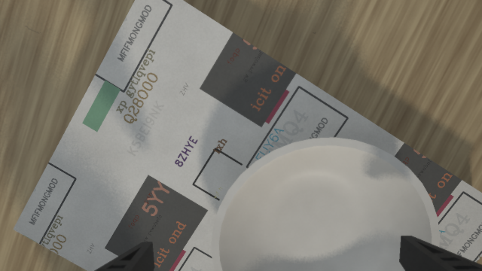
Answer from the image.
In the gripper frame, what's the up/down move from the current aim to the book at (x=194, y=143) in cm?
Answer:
3.2 cm up
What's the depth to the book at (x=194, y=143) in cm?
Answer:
Approx. 14.5 cm
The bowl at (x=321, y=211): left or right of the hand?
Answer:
Right
